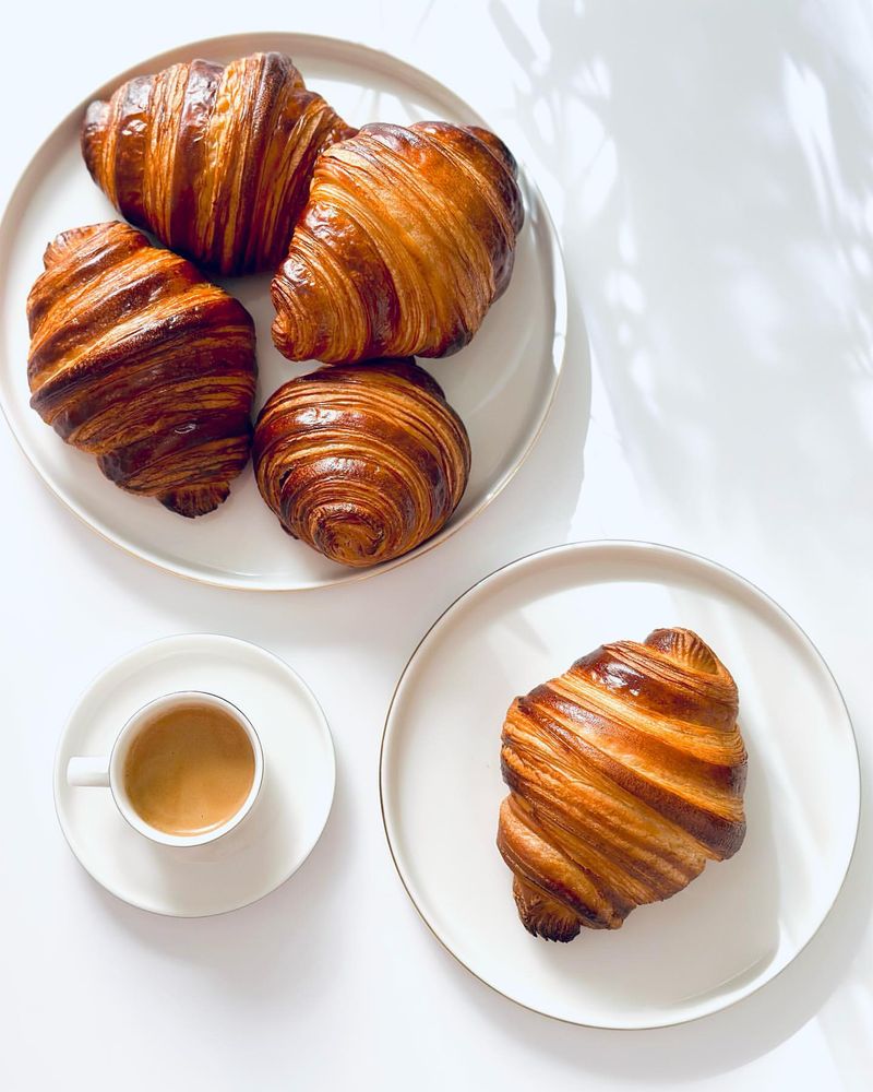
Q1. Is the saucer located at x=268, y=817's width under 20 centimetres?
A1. yes

